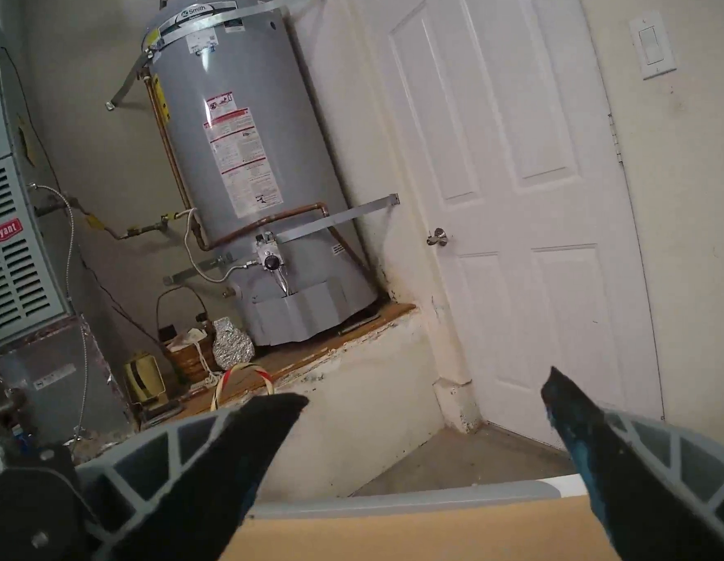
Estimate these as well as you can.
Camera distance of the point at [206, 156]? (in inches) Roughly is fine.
62 inches
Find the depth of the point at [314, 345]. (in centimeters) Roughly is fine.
161 centimeters
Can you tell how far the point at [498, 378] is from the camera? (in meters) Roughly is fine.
1.50 meters
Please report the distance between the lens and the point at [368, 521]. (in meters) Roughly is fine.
0.36 meters
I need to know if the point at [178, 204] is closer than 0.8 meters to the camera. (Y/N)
N
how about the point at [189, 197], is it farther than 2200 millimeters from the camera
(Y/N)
N
